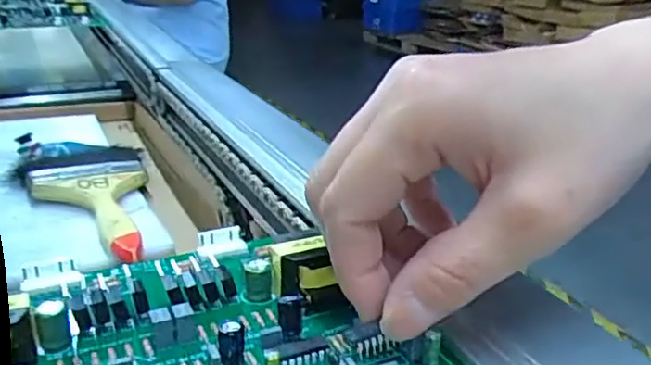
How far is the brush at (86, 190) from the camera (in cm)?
49.1
